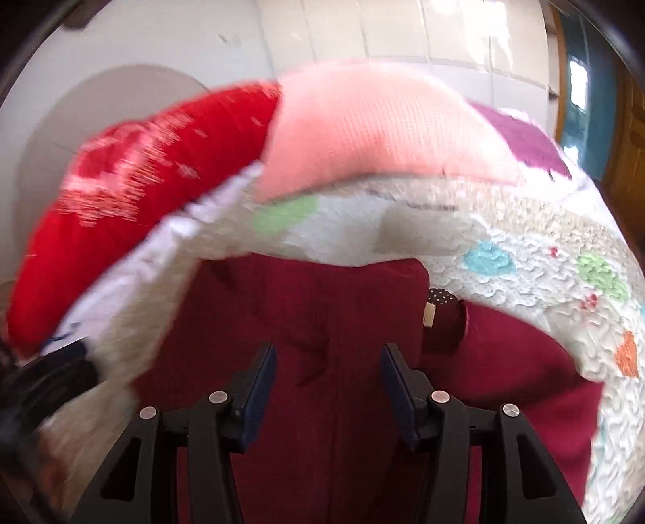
1. What's the length of the vector from pixel (x=400, y=217) to pixel (x=368, y=139) (m)?
0.109 meters
2. Depth-wise, pixel (x=368, y=139) or pixel (x=377, y=464): which comes first?
pixel (x=377, y=464)
3. As seen in the photo, which lies farther from the camera: pixel (x=142, y=302) or pixel (x=236, y=308)?
pixel (x=142, y=302)
4. What's the z-distance of pixel (x=400, y=217) from the camera (m)?
0.265 meters
5. How far is pixel (x=294, y=189) from me, looking through this camera (m)?
0.312 meters
